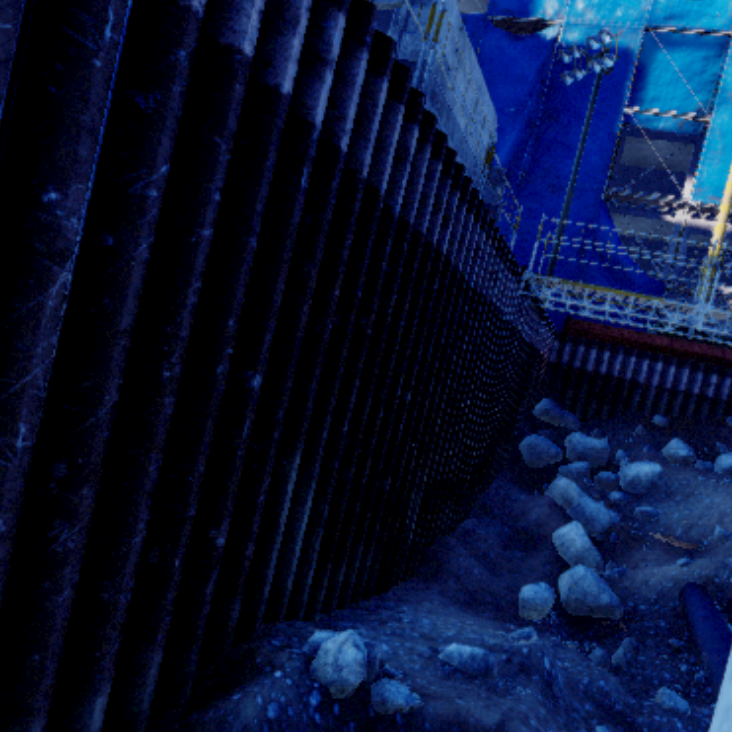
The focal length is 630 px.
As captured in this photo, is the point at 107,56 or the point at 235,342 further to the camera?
the point at 235,342

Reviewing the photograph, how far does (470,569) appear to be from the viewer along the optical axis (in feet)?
40.0

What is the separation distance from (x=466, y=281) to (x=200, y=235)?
701 centimetres

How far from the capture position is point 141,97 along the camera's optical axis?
11.7ft

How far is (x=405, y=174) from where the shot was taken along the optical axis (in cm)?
687

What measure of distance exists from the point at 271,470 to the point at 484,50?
3333cm

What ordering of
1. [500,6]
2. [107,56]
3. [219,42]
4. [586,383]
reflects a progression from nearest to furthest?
[107,56], [219,42], [586,383], [500,6]

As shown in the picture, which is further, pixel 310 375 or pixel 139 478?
pixel 310 375

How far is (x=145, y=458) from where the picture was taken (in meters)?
4.09

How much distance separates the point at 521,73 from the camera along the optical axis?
32437 mm

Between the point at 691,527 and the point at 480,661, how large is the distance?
41.7 ft

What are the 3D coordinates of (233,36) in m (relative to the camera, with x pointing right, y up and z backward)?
(-0.78, 1.99, -4.05)

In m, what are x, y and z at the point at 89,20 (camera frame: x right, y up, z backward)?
(-1.25, 1.58, -3.13)

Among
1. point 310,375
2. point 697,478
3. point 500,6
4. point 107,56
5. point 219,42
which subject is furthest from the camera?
point 500,6

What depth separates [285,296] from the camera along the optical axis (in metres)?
5.41

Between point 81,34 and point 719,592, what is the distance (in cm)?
1494

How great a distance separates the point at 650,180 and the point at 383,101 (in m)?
34.5

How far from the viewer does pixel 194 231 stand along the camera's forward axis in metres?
4.07

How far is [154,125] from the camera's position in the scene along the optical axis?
3.60 metres

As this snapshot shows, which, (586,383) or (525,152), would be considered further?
(525,152)

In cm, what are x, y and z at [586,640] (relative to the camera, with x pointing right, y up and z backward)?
(437, -540, -1179)

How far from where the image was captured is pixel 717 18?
2948 centimetres

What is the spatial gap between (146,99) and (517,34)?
36256 mm
